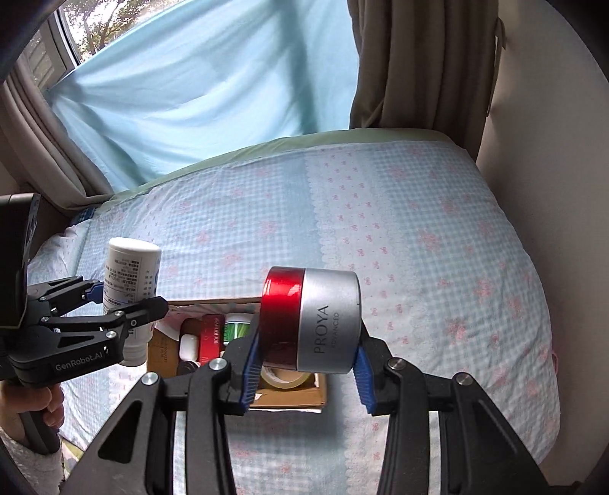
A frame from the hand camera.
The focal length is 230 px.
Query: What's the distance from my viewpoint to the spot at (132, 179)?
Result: 0.934 m
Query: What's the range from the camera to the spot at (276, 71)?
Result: 0.615 m
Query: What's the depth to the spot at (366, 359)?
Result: 0.080 m
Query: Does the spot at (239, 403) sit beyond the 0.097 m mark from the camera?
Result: no
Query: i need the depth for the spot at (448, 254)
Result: 0.426 m
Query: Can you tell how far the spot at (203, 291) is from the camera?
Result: 0.477 m
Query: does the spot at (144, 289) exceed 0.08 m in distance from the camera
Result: yes
